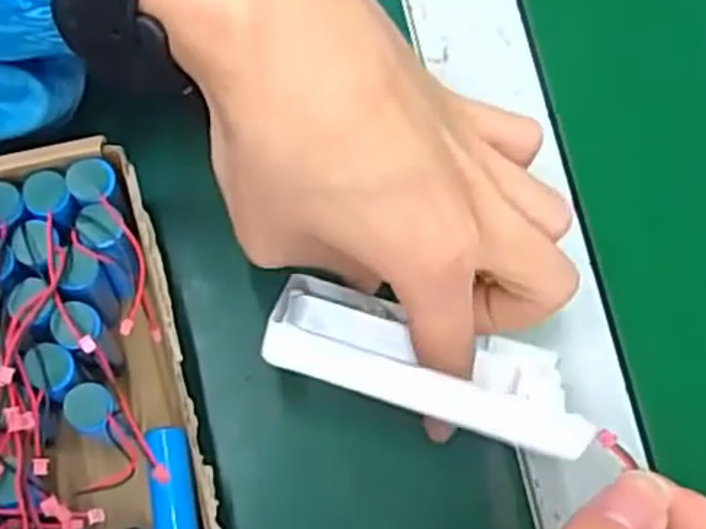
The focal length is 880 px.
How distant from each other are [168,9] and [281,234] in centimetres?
6.4

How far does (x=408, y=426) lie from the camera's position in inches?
12.11

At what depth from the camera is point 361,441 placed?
0.307 metres

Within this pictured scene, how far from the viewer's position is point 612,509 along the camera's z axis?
9.19 inches

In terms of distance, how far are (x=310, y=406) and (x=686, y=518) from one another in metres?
0.126

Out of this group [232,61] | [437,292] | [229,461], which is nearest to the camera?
[232,61]

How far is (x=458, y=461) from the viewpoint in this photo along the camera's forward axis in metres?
0.305

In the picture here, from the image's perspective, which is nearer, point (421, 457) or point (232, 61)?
point (232, 61)

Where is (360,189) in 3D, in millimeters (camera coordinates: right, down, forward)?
(1, -19, 228)

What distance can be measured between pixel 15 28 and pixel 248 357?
0.430 feet

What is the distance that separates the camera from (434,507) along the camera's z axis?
301 millimetres

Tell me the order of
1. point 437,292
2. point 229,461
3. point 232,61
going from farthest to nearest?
point 229,461 → point 437,292 → point 232,61

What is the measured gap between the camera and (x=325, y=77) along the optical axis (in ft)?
0.720

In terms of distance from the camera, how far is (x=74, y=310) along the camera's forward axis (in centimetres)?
24.6

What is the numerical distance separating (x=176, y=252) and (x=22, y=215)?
0.204 feet

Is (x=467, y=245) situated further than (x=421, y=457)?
No

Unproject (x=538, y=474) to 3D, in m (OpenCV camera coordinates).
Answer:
(0.062, 0.072, 0.303)

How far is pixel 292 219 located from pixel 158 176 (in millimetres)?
82

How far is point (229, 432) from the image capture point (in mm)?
304

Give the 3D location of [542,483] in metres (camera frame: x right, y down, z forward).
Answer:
(0.063, 0.075, 0.302)

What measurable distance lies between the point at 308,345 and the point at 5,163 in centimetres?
10.6

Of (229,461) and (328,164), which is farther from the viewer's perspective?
(229,461)

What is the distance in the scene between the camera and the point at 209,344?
0.306m
